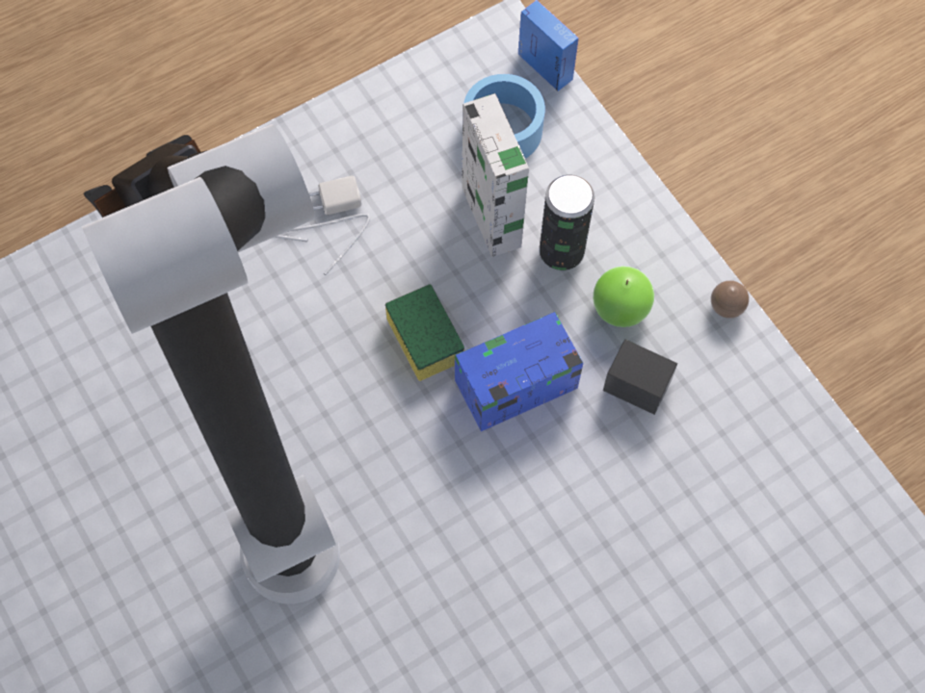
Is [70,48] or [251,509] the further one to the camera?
[70,48]

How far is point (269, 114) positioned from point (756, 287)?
0.881 m

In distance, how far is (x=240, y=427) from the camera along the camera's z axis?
111.5cm

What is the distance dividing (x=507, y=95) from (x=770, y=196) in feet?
2.701

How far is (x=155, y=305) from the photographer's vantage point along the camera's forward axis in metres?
0.912

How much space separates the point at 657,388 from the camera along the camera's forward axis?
150.5 centimetres

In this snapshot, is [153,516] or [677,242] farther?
[677,242]

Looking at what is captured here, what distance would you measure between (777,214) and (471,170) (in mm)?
941

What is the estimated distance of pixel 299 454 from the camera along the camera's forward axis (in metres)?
1.527

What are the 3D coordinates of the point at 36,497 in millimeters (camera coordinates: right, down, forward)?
(-457, 162, 1506)

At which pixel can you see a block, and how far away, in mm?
[640,376], 1511 mm

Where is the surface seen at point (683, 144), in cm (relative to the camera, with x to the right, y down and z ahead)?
(37.9, -34.6, 240.9)

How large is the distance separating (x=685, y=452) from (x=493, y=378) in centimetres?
23.0

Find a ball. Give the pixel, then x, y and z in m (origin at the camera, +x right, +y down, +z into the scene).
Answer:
(729,299), at (0.297, -0.052, 1.560)

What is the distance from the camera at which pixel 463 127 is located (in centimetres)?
153.2

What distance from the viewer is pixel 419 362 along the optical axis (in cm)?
152.9

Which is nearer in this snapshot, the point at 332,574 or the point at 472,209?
the point at 332,574

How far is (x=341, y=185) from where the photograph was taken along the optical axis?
164.0 centimetres

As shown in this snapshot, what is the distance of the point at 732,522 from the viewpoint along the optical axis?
149.9 cm
